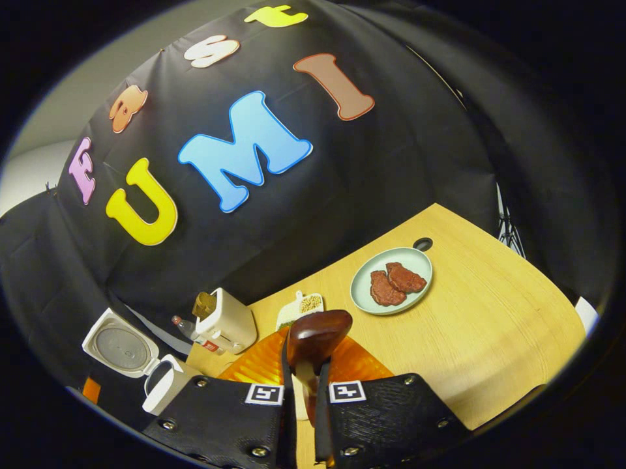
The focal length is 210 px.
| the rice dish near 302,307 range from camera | 21.7 inches |
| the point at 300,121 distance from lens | 20.4 inches |
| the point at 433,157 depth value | 21.7 inches |
